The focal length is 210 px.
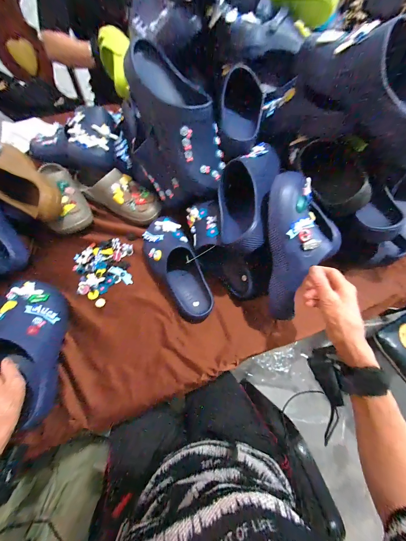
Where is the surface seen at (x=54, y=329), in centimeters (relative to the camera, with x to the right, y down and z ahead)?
(-30.8, 12.1, 42.5)

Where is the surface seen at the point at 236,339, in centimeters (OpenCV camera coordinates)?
(7.4, 15.2, 45.6)

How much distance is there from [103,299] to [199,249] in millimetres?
260

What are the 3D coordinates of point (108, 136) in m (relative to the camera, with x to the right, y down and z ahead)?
(-0.259, -0.369, 0.566)

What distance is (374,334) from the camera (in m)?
0.629

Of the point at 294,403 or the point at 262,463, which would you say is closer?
the point at 262,463

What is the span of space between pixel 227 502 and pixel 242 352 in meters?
0.253

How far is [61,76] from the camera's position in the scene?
112.2cm

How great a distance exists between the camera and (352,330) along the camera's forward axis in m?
0.291

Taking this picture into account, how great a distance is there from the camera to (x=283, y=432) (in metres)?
0.533

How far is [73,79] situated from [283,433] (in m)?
1.843

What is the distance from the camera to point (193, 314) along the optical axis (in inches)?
18.53

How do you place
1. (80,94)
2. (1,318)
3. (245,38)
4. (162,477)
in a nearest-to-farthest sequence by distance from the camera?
1. (162,477)
2. (1,318)
3. (245,38)
4. (80,94)

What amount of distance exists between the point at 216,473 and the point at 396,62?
27.75 inches

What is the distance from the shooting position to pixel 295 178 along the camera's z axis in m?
0.365

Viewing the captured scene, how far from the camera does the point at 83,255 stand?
1.741ft

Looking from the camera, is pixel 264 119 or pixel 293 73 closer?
pixel 293 73

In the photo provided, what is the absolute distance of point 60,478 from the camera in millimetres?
681

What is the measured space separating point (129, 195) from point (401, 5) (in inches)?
64.97

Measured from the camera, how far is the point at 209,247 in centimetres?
46.3

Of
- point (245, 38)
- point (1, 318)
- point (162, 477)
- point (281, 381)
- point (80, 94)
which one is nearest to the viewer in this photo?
point (162, 477)

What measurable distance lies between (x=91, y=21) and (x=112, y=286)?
112.9cm

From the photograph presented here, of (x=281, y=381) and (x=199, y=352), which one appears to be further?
(x=281, y=381)
